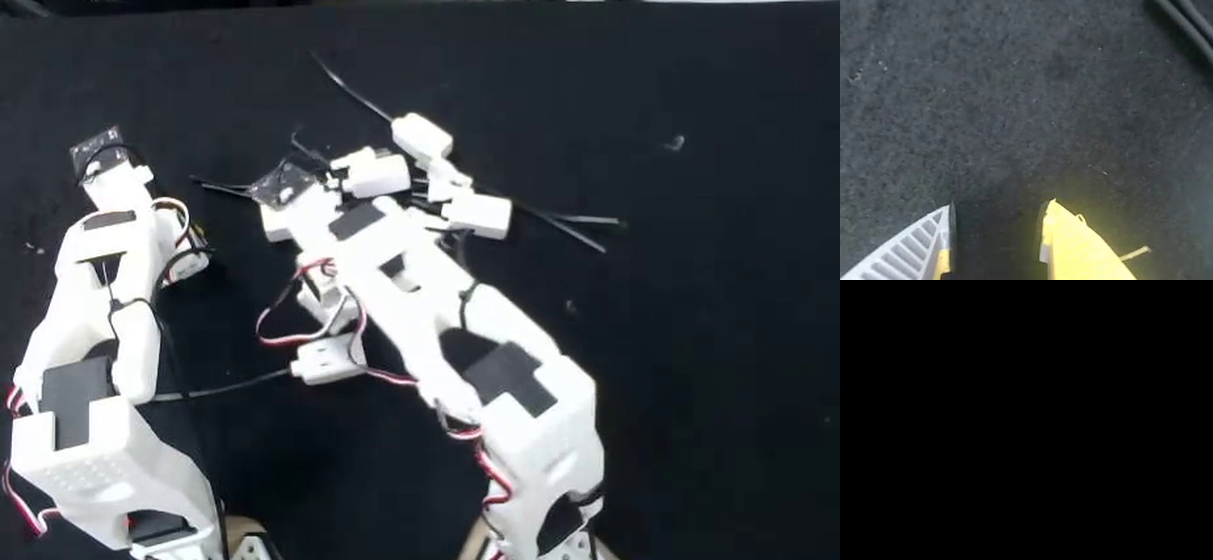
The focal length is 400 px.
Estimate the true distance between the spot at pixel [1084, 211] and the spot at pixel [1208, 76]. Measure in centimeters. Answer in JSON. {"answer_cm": 5.1}
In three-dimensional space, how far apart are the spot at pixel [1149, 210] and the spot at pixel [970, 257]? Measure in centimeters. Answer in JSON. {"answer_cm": 5.4}
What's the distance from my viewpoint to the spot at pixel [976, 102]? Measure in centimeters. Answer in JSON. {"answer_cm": 10.8}
